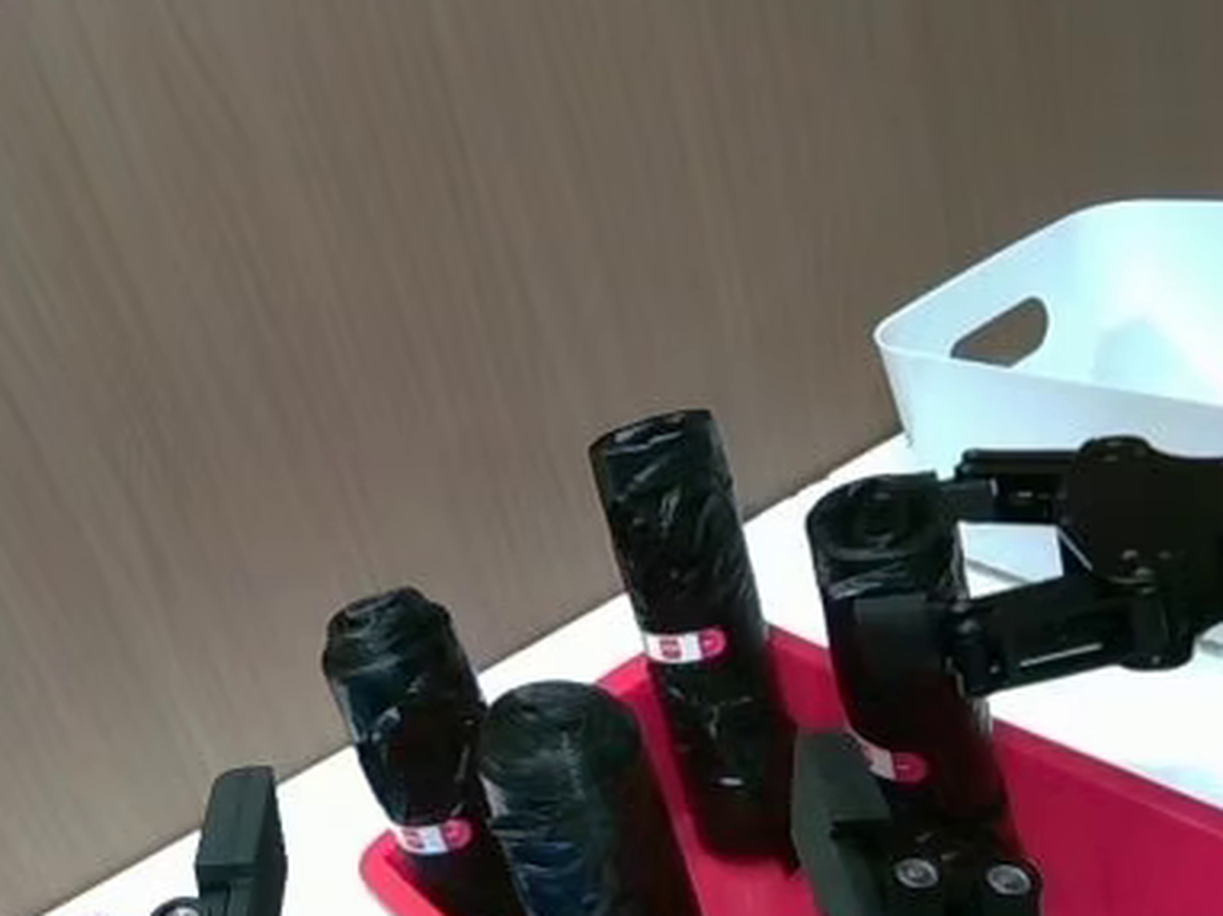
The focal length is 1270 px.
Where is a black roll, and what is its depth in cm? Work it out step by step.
Position in the image: (577, 879)
Edges: (523, 906), (684, 853)
Apparent span = √((684 − 523)² + (906 − 853)²) = 169 px
Physical span ≈ 4.2 cm
Depth = focal length × physical span / apparent span = 1270 × 4.2 / 169 = 31.6 cm
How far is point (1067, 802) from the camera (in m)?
0.375
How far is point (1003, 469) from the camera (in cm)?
38.2
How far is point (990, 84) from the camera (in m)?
0.729
